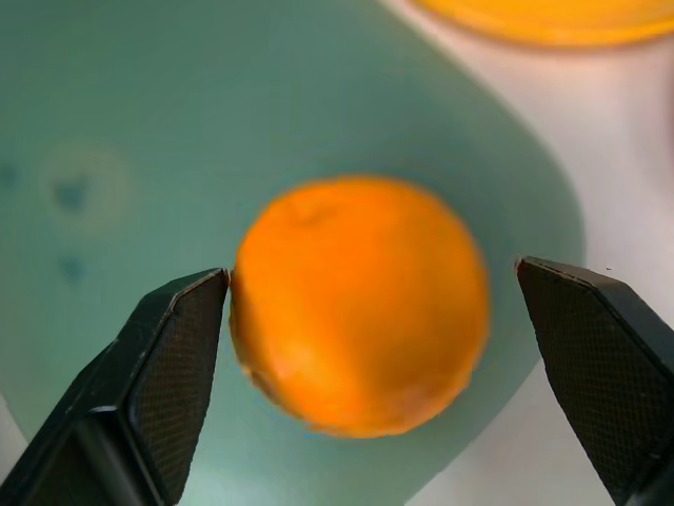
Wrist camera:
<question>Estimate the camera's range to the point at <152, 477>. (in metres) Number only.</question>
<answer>0.061</answer>
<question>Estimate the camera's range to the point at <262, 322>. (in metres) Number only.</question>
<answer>0.084</answer>
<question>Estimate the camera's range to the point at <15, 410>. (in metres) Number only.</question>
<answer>0.142</answer>
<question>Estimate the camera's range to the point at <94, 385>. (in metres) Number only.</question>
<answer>0.059</answer>
